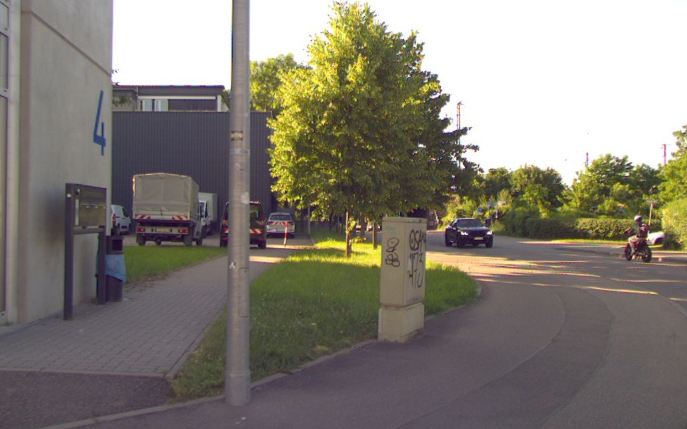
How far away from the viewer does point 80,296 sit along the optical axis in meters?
9.19

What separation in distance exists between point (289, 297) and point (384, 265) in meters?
2.79

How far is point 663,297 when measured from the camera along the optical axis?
12752mm

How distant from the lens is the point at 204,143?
42958 millimetres

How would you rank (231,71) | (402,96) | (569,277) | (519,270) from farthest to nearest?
(402,96)
(519,270)
(569,277)
(231,71)

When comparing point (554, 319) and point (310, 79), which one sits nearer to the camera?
point (554, 319)

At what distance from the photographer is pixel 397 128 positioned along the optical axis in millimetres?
18069

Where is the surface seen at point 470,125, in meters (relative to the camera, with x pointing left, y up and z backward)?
(-4.78, 3.24, -25.66)

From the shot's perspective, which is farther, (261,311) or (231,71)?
(261,311)

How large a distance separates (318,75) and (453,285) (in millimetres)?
7910

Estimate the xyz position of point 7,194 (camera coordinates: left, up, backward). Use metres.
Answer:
(3.82, 0.22, -7.25)

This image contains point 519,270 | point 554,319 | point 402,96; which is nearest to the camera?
point 554,319

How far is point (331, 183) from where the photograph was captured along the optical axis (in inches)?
732

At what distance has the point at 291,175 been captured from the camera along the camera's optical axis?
18816 millimetres

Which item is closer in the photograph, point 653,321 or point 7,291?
point 7,291

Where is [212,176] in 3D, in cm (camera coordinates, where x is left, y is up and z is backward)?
(867, 240, -4306)

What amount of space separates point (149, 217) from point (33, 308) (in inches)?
654

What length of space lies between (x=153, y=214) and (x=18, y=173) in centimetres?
1683

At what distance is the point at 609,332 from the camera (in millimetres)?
8609

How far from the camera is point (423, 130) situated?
22839mm

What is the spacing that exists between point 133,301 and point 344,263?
7005 mm

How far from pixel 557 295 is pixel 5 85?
9776 millimetres

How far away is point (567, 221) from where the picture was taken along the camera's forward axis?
52.8m
